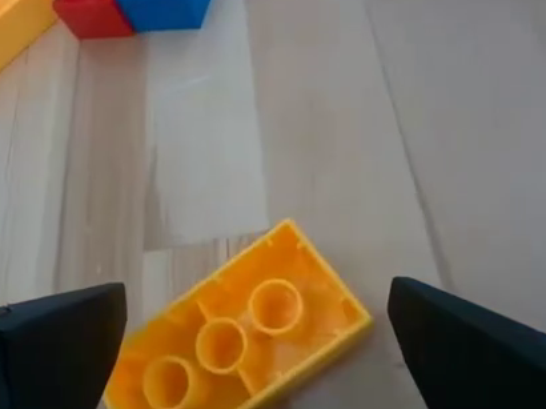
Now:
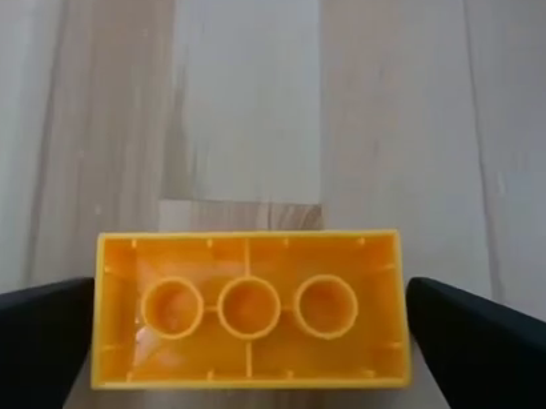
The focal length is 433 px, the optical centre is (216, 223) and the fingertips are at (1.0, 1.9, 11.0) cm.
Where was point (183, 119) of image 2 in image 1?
[156, 184]
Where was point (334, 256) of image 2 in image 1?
[268, 264]
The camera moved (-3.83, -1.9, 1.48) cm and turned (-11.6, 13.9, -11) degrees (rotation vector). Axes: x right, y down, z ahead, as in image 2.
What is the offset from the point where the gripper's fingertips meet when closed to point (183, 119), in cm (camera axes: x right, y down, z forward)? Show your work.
Match in image 1: (156, 184)
Lens distortion: small
Corrected for the turn = (156, 184) rotated by (11.6, -13.9, 11) degrees = (57, 64)
Shift in x = 57 - 183 = -126 px
Pixels from centre = 57 - 216 = -159 px
Depth = (focal length * move right - pixels from centre * move ahead) / shift = (433 * (-3.83) - (-159) * 1.48) / (-126) = (-1658.39 - (-235.32)) / (-126) = -1423.07 / (-126) = 11.3 cm
Right of the camera = (x - centre x) * depth / focal length = (183 - 216) * 11.3 / 433 = -0.9 cm
Down from the camera = (y - centre y) * depth / focal length = (119 - 223) * 11.3 / 433 = -2.7 cm
Offset = (right, down, depth) - fingertips = (-0.9, -2.7, 11.3) - (1.0, 1.9, 11.0) = (-1.9, -4.6, 0.3) cm
Between the fingers? no
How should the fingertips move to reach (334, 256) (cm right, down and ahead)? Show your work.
Match in image 1: (268, 264)
Lens distortion: small
Corrected for the turn = (268, 264) rotated by (11.6, -13.9, 11) degrees = (162, 175)
Shift in x = 162 - 334 = -172 px
Pixels from centre = 162 - 216 = -54 px
Depth = (focal length * move right - pixels from centre * move ahead) / shift = (433 * (-3.83) - (-54) * 1.48) / (-172) = (-1658.39 - (-79.92)) / (-172) = -1578.47 / (-172) = 9.2 cm
Right of the camera = (x - centre x) * depth / focal length = (334 - 216) * 9.2 / 433 = 2.5 cm
Down from the camera = (y - centre y) * depth / focal length = (256 - 223) * 9.2 / 433 = 0.7 cm
Offset = (right, down, depth) - fingertips = (2.5, 0.7, 9.2) - (1.0, 1.9, 11.0) = (1.5, -1.2, -1.8) cm
Between the fingers? maybe
